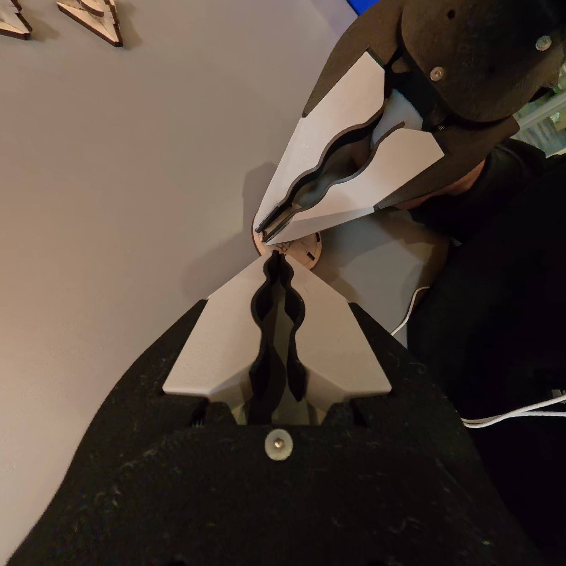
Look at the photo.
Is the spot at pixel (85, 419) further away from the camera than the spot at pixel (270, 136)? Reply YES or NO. NO
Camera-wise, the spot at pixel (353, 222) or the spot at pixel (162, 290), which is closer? The spot at pixel (162, 290)
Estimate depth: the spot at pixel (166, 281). 12.1 centimetres
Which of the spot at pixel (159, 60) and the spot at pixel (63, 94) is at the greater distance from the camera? The spot at pixel (159, 60)
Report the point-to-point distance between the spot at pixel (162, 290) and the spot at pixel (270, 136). 13.4 centimetres
